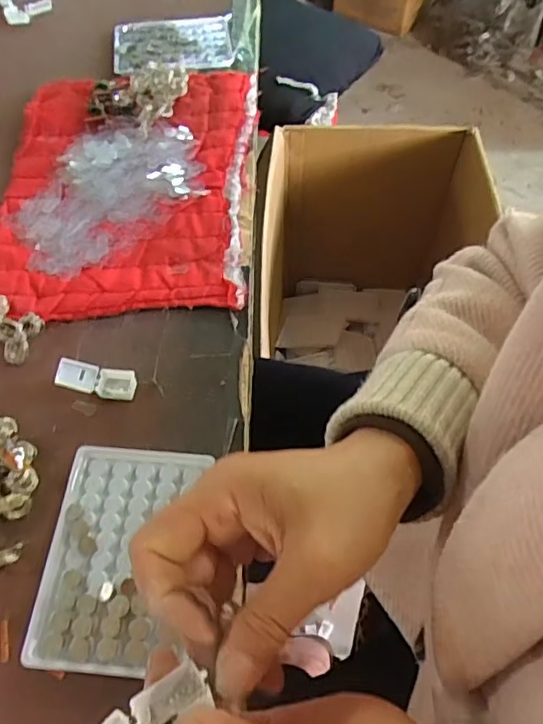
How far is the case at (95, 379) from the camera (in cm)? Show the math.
Endpoints: (55, 373), (136, 388)
True size ≈ 6.0 cm
Size in pixels = √((136 - 55)² + (388 - 373)²) = 82 px
Focal length ≈ 560 px
Distance = focal length × true size / size in pixels = 560 × 6.0 / 82 = 41.0 cm
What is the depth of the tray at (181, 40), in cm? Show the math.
Endpoints: (113, 52), (232, 41)
True size ≈ 13.6 cm
Size in pixels = √((232 - 113)² + (52 - 41)²) = 120 px
Distance = focal length × true size / size in pixels = 560 × 13.6 / 120 = 63.5 cm
